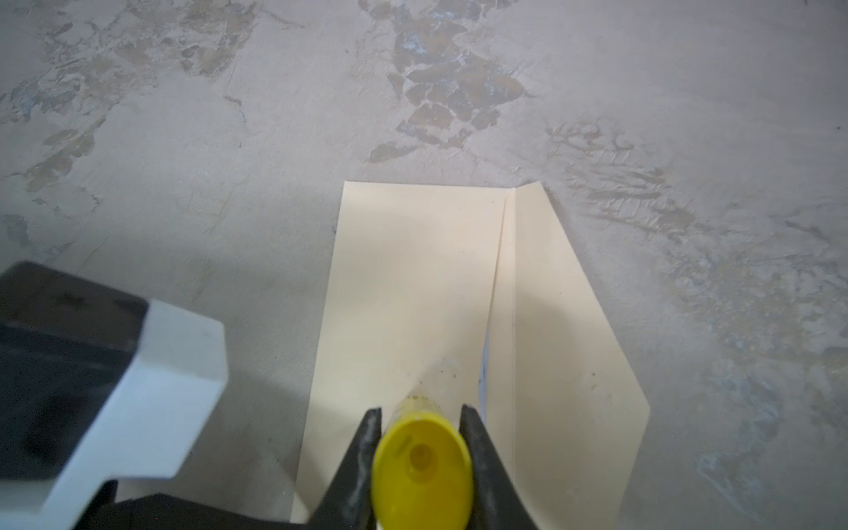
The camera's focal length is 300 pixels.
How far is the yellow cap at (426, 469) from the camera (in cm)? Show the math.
Real size ≈ 2.3 cm
Edge pixels: (372, 469), (471, 469)
Apparent size = 471 - 372 = 99 px
Distance = focal length * real size / apparent size = 300 * 2.3 / 99 = 7.0 cm
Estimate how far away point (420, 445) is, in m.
0.072
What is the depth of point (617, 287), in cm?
16.5
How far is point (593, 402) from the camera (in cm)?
15.1
